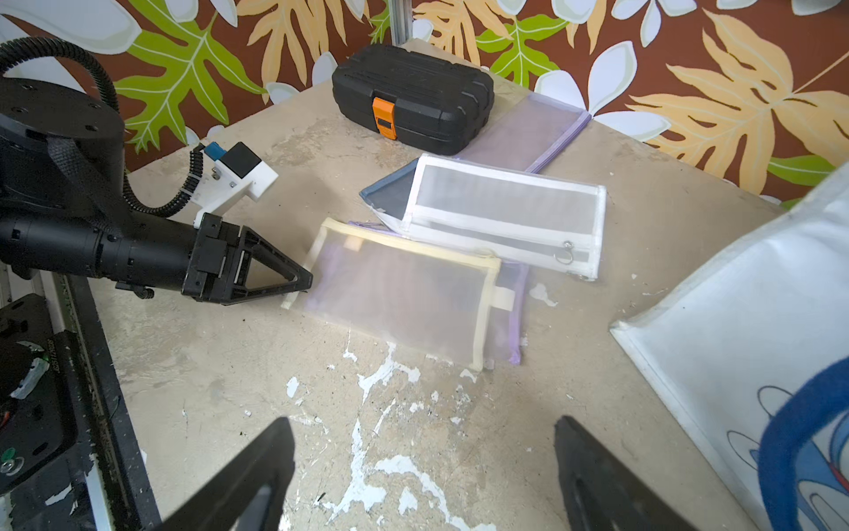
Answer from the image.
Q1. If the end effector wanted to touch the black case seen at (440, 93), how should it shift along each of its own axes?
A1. right 2.2 centimetres, up 10.3 centimetres, forward 42.4 centimetres

